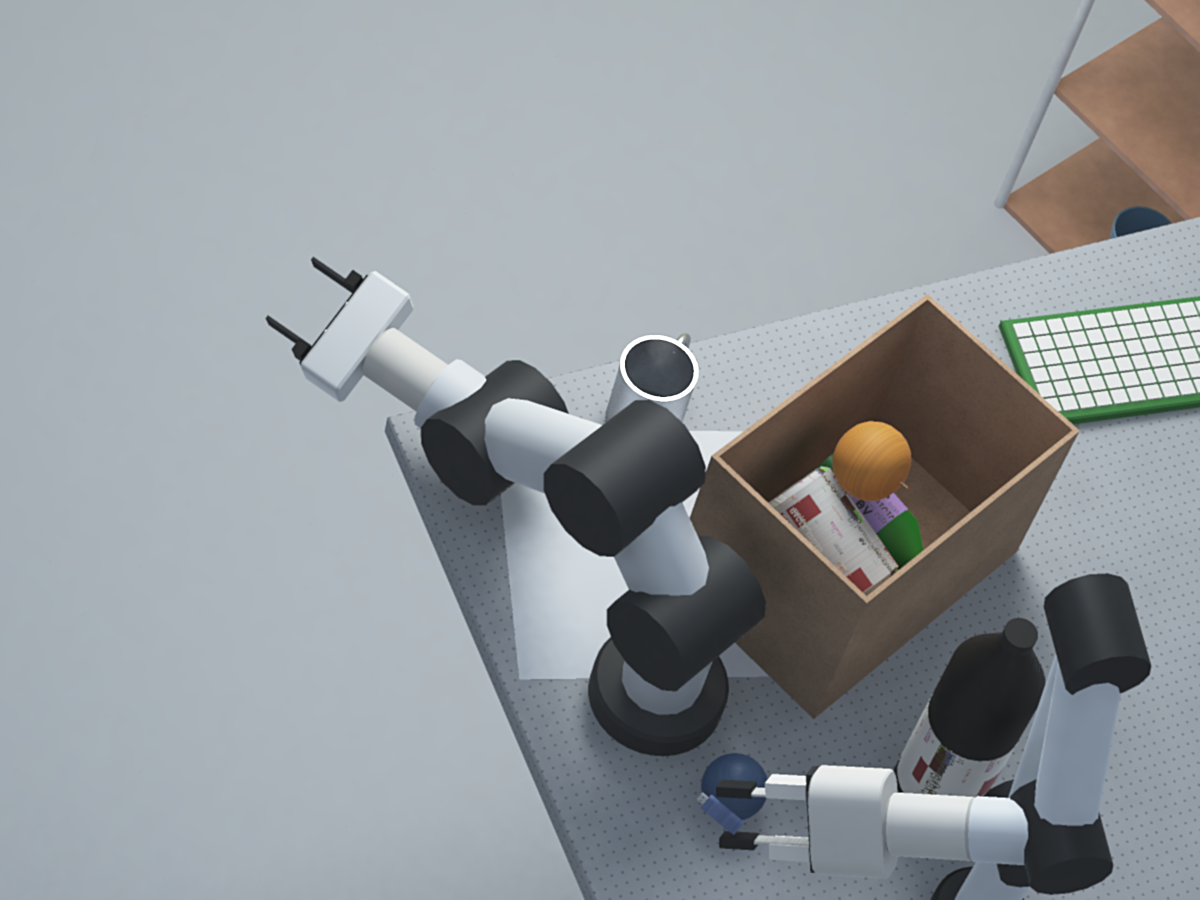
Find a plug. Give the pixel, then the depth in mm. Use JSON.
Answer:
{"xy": [720, 813], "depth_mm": 2688}

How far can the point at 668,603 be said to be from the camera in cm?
287.8

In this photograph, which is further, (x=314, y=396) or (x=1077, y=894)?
(x=314, y=396)

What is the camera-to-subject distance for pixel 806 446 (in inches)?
123.99

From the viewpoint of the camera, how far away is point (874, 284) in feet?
14.264

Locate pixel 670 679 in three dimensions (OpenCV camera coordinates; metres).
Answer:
(0.063, 0.207, 2.907)

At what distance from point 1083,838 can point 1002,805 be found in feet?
0.244

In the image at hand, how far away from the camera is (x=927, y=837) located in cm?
260.8

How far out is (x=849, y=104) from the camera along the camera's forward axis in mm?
4515

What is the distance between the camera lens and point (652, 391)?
325.1cm

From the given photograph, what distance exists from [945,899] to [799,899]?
0.438ft

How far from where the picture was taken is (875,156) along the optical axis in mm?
4471

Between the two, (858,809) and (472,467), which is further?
(472,467)

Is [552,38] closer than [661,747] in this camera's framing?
No

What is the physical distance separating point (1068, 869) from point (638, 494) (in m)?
0.518

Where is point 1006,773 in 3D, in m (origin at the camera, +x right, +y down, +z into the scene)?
(0.388, 0.309, 3.081)

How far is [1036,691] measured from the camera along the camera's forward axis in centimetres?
284.4

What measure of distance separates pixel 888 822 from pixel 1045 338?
0.877 meters

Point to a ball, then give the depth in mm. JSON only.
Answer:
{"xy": [735, 771], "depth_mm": 2963}
